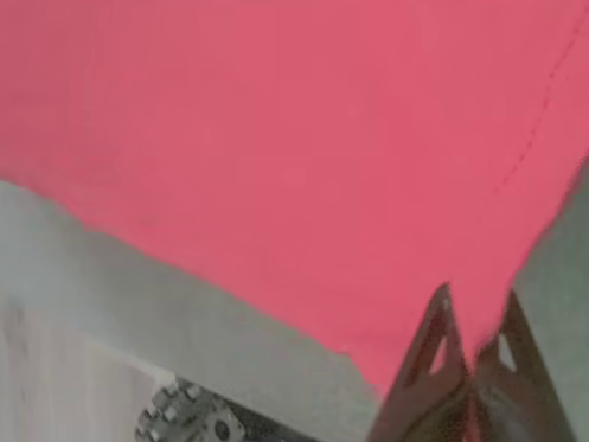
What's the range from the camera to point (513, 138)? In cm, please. roughly 16.6 cm
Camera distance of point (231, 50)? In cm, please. roughly 24.2 cm
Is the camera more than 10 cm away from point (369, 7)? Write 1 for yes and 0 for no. 1
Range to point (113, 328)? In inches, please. roughly 16.2 in
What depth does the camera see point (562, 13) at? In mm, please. roughly 154 mm
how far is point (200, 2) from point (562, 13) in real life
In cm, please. roughly 14.5 cm
